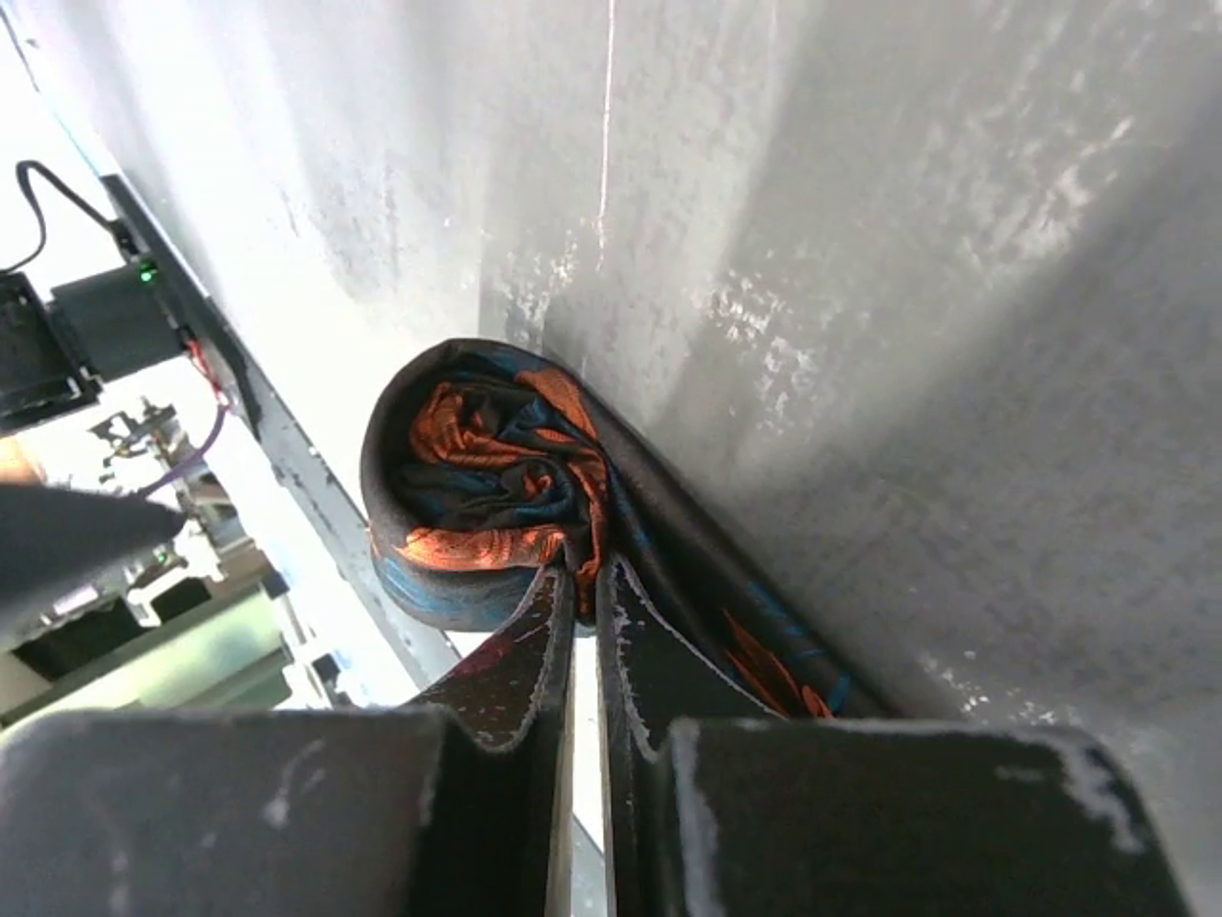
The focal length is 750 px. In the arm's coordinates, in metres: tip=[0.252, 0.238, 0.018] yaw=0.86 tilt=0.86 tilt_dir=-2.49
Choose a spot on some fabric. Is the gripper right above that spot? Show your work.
Fabric: at (499, 472)
Where the gripper would land: (626, 544)
Error right in the picture ≈ -0.017 m
Error up in the picture ≈ 0.018 m
Picture right, in the arm's axes = (cos(yaw), sin(yaw)) = (cos(0.86), sin(0.86)) = (0.652, 0.758)
Picture up, in the arm's axes = (-sin(yaw), cos(yaw)) = (-0.758, 0.652)
Move = error right * picture right + error up * picture up = -0.017 * (0.652, 0.758) + 0.018 * (-0.758, 0.652) = (-0.025, -0.001) m
Target = tip + move = (0.252, 0.238) + (-0.025, -0.001) = (0.227, 0.237) m
Length of the move = sqrt((-0.025)^2 + (-0.001)^2) = 0.025 m
Lined up (within 0.02 m)? 0.025 >= 0.02, so no
